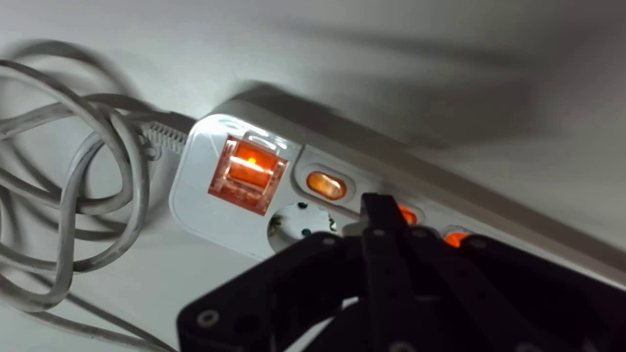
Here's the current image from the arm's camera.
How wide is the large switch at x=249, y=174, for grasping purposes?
Roughly 3.3cm
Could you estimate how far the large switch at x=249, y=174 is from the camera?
Roughly 18.7cm
